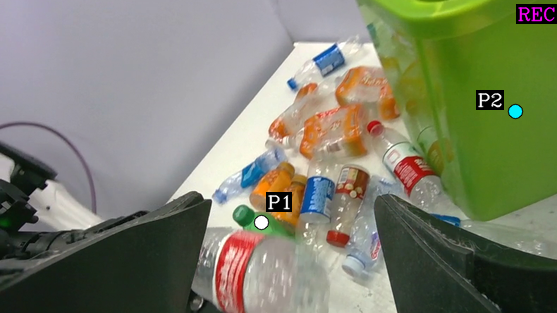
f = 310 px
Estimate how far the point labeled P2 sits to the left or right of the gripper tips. right 0.213 m
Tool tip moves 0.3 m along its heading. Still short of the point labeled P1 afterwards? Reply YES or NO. NO
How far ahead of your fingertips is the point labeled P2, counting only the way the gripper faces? about 0.140 m
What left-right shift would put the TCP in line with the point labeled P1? left 0.054 m
